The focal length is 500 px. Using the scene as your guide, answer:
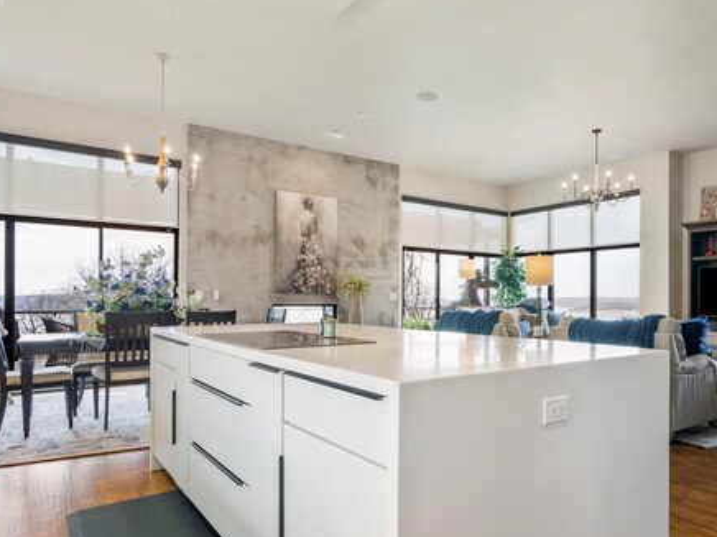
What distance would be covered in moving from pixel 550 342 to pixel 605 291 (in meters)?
6.89

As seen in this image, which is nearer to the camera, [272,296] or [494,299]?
[272,296]

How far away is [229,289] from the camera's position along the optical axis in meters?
6.72

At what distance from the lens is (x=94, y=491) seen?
9.31 feet

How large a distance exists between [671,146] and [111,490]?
7.58 metres

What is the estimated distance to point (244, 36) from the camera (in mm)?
4223

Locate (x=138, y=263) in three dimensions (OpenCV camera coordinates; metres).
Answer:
(-1.67, -0.03, 4.04)

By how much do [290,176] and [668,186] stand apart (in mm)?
5437

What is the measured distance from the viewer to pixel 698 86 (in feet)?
15.7

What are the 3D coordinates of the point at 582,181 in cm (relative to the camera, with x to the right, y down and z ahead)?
(385, -148, 834)

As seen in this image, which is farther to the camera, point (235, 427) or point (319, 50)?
point (319, 50)

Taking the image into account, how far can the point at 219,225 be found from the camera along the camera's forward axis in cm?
669

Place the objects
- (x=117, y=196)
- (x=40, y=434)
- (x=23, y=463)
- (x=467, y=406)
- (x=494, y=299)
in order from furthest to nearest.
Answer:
(x=494, y=299) > (x=117, y=196) > (x=40, y=434) > (x=23, y=463) > (x=467, y=406)

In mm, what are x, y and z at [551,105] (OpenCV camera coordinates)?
(2135, -1781, 5429)

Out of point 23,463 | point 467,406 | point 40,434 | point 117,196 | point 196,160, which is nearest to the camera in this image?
point 467,406

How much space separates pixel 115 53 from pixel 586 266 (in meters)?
7.21

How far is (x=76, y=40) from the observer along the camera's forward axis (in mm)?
4433

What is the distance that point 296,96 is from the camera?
18.0ft

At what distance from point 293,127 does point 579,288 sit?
17.7ft

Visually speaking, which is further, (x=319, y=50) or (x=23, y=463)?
(x=319, y=50)

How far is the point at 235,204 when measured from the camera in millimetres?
6817

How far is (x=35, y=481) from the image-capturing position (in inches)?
119

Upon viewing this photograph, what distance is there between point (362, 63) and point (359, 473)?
4.16 metres
